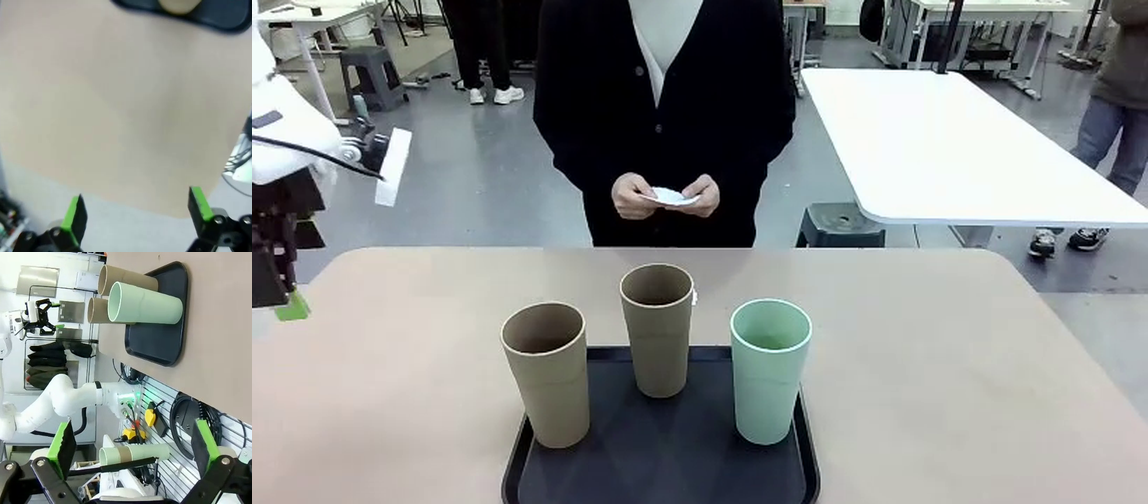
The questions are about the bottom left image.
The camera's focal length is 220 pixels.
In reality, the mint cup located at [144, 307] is 3.0 inches wide.
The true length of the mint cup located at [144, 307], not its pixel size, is 6.9 inches.
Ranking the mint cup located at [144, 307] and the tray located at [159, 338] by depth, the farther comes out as the tray.
